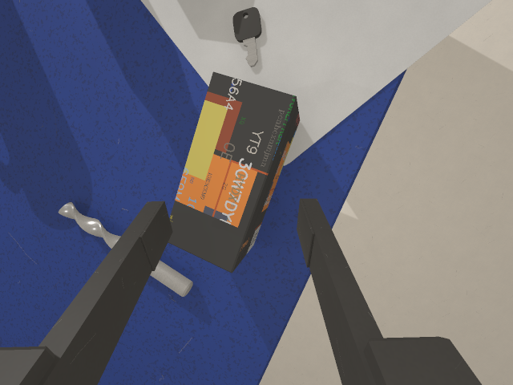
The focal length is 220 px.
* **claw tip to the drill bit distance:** 15.3 cm
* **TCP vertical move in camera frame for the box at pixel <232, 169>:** up
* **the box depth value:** 11.3 cm
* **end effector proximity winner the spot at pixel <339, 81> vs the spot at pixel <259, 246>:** the spot at pixel <259, 246>
